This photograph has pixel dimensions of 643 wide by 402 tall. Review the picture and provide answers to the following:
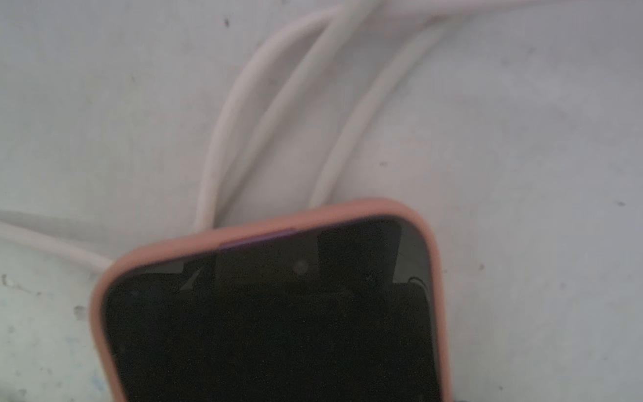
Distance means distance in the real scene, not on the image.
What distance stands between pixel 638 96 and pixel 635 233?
1.16 inches

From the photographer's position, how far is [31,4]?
64 millimetres

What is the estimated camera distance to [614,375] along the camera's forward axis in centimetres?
9.4

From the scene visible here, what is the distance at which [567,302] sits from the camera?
88mm

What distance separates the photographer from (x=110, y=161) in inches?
2.79

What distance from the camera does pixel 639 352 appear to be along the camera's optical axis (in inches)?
3.66

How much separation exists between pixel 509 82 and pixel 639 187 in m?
0.039

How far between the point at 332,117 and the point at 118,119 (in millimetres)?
47

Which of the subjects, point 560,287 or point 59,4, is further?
point 560,287

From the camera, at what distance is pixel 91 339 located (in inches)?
3.08

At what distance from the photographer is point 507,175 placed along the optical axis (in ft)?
0.263

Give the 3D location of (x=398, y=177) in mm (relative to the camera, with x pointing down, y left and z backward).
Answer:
(-5, -17, -78)

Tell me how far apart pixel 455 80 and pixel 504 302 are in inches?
2.03

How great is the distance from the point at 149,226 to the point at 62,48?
1.53 inches

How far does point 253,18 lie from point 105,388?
0.095m

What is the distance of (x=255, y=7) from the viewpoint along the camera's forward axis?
68mm

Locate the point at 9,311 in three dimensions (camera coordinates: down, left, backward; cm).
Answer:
(2.7, 8.1, -7.5)

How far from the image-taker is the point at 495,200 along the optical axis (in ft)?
0.266

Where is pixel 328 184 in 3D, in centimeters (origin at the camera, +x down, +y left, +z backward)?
(-0.3, -0.1, -7.6)

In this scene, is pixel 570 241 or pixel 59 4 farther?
pixel 570 241
